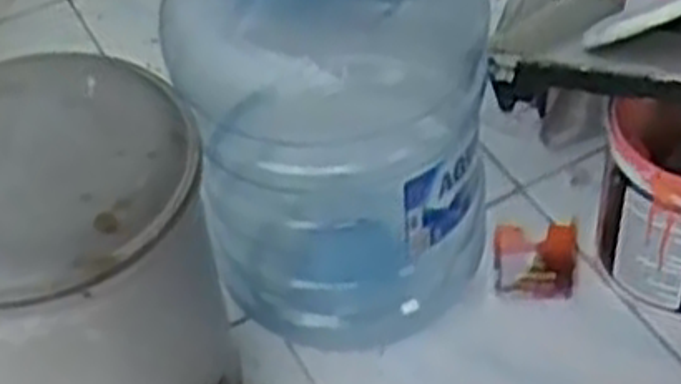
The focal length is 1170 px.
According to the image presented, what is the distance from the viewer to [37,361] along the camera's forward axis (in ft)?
2.717

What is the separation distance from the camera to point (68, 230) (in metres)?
0.798

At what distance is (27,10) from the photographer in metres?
1.519

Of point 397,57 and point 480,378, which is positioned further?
point 480,378

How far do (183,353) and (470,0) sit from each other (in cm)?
37.3

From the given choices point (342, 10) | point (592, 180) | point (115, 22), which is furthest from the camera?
point (115, 22)

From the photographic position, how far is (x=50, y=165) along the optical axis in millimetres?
826

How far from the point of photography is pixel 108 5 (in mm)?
1464

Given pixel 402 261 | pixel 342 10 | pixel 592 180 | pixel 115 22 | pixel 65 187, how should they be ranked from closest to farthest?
1. pixel 65 187
2. pixel 342 10
3. pixel 402 261
4. pixel 592 180
5. pixel 115 22

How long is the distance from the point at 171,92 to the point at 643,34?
411 mm

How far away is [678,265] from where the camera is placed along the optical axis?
3.427 ft

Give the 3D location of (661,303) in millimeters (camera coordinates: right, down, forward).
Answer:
(296, 103, 1086)

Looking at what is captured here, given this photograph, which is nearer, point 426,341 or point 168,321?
point 168,321

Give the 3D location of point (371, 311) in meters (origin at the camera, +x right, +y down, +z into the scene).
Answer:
(0.028, 0.107, 1.051)

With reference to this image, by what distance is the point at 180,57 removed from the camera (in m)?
0.927

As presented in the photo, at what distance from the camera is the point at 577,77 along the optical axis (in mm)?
965

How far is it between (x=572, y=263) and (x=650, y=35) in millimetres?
238

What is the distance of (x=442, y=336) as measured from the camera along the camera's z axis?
1073mm

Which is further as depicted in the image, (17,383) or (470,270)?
(470,270)

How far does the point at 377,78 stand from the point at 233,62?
0.123 meters

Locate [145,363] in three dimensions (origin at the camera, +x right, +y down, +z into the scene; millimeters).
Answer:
(-153, 134, 911)

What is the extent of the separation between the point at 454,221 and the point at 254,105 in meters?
0.262

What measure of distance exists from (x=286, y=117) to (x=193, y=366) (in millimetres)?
233
